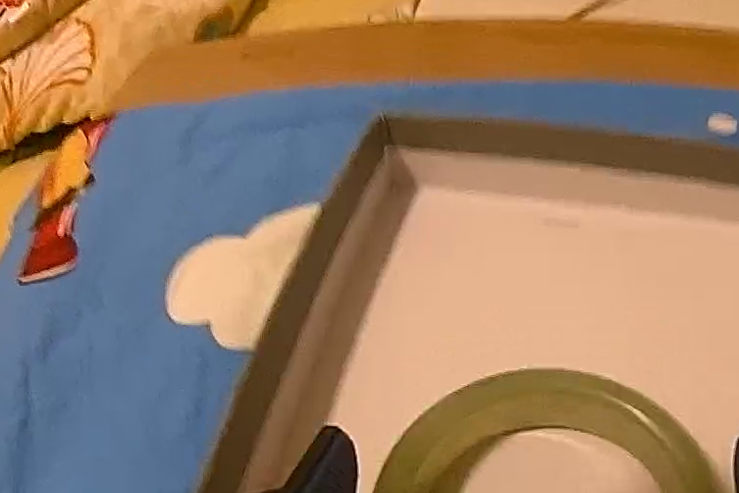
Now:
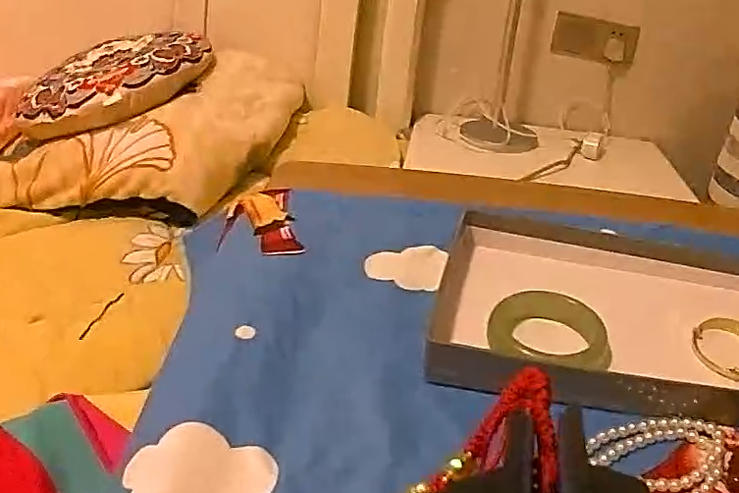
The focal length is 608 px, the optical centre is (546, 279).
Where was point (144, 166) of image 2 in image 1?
[62, 83]
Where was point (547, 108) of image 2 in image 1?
out of view
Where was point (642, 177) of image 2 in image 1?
out of view
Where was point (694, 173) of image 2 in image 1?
out of view
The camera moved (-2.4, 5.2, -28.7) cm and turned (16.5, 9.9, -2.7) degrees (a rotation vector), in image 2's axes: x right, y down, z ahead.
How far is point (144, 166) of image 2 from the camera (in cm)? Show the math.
Match in image 1: (62, 83)
Lens distortion: too large to triangulate
Depth ≈ 70.5 cm
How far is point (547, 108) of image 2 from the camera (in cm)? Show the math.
Match in image 1: out of view, so can't triangulate
Depth ≈ 124.1 cm
